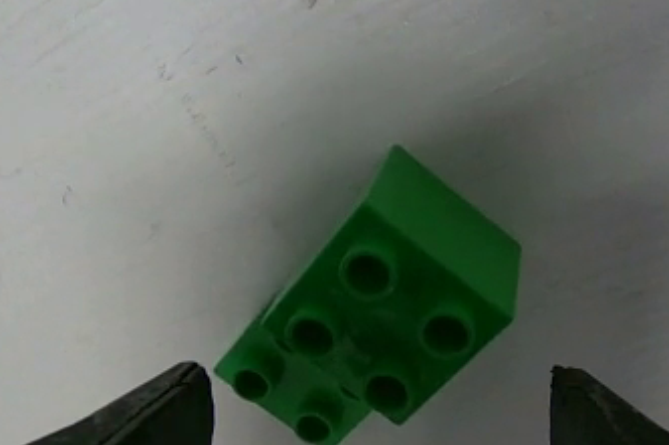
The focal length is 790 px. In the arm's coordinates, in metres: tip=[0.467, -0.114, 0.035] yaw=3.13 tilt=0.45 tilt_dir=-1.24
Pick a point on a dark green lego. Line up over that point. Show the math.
Dark green lego: at (410, 288)
Where the gripper would land: (377, 384)
Error right in the picture ≈ 0.009 m
Error up in the picture ≈ 0.025 m
Picture right, in the arm's axes = (cos(yaw), sin(yaw)) = (cos(3.13), sin(3.13)) = (-1.000, 0.012)
Picture up, in the arm's axes = (-sin(yaw), cos(yaw)) = (-0.012, -1.000)
Move = error right * picture right + error up * picture up = 0.009 * (-1.000, 0.012) + 0.025 * (-0.012, -1.000) = (-0.009, -0.025) m
Goal = tip + move = (0.467, -0.114) + (-0.009, -0.025) = (0.458, -0.139) m
Distance to move = sqrt((-0.009)^2 + (-0.025)^2) = 0.027 m
Lined up to begin with (within 0.02 m)? 0.027 >= 0.02, so no
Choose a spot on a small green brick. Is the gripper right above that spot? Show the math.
Small green brick: at (285, 383)
Where the gripper would land: (377, 384)
Error right in the picture ≈ -0.021 m
Error up in the picture ≈ -0.008 m
Picture right, in the arm's axes = (cos(yaw), sin(yaw)) = (cos(3.13), sin(3.13)) = (-1.000, 0.012)
Picture up, in the arm's axes = (-sin(yaw), cos(yaw)) = (-0.012, -1.000)
Move = error right * picture right + error up * picture up = -0.021 * (-1.000, 0.012) + (-0.008) * (-0.012, -1.000) = (0.021, 0.008) m
Goal = tip + move = (0.467, -0.114) + (0.021, 0.008) = (0.488, -0.106) m
Distance to move = sqrt(0.021^2 + 0.008^2) = 0.022 m
Lined up (within 0.02 m)? 0.022 >= 0.02, so no
